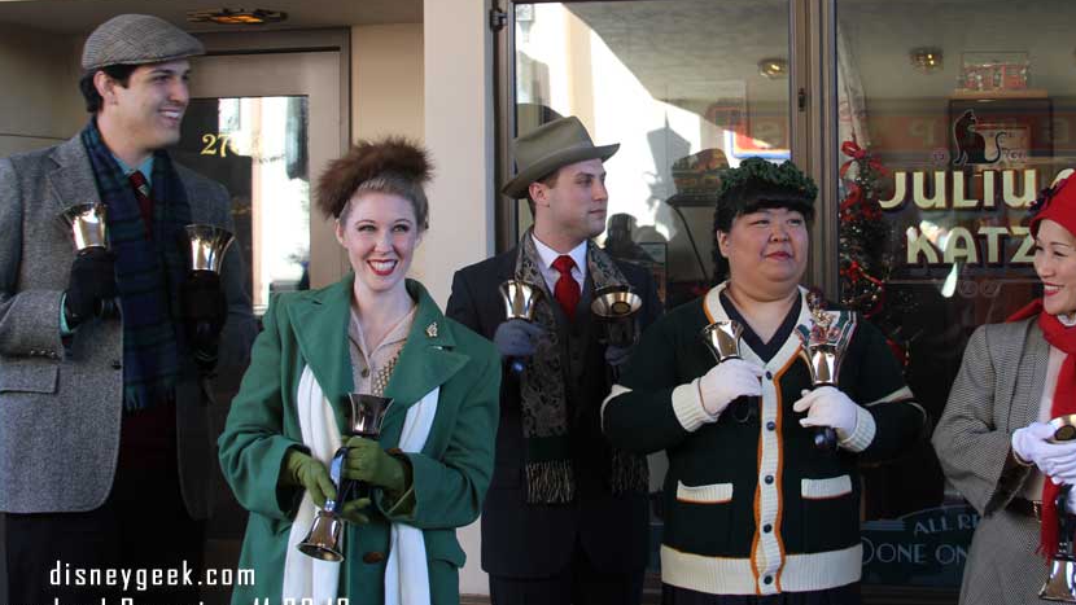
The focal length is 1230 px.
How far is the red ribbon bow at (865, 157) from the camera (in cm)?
468.4
